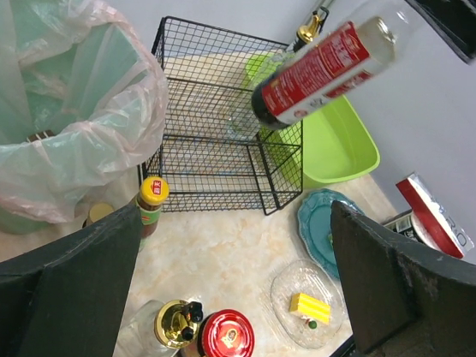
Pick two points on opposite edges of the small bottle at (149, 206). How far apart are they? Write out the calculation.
Physical size ≈ 3.4 cm
Endpoints: (136, 202), (161, 211)
Size in the image = sqrt((161 - 136)^2 + (211 - 202)^2) = 27 px
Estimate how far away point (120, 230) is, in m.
0.122
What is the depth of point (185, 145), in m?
0.677
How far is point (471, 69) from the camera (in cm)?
70.9
